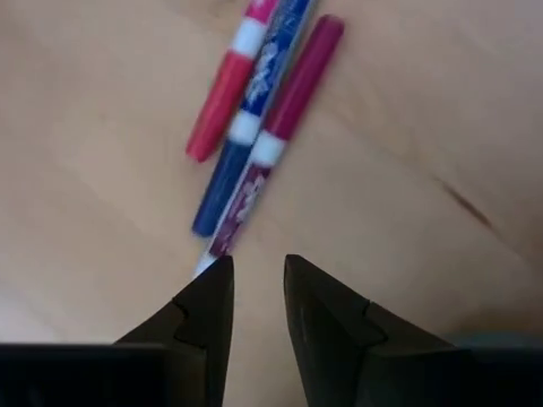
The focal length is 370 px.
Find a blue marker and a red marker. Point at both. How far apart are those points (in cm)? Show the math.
Blue marker: at (259, 97), depth ≈ 14.6 cm
Red marker: at (239, 61), depth ≈ 14.4 cm
Offset across the image ≈ 1.6 cm
Depth offset = 14.6 - 14.4 = 0.2 cm
Total distance = √(offset across the image² + depth offset²) = √(1.6² + 0.2²) = 1.6 cm
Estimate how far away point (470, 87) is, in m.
0.127
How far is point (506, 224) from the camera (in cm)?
13.2
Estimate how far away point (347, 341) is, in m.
0.062
